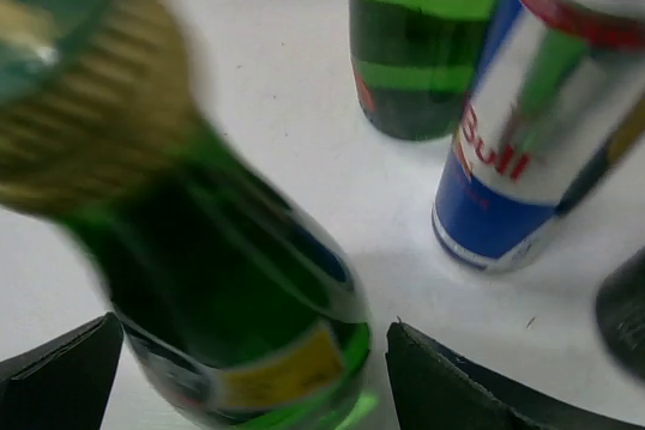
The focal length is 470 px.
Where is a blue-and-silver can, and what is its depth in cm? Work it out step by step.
Position in the image: (561, 103)
Edges: (471, 94), (629, 147)
Size in the image = sqrt((629 - 471)^2 + (147 - 94)^2) = 167 px
Actual size ≈ 4.4 cm
Distance = focal length * actual size / size in the image = 470 * 4.4 / 167 = 12.4 cm
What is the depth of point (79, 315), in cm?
23.9
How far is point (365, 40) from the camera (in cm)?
19.3
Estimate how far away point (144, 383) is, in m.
0.220
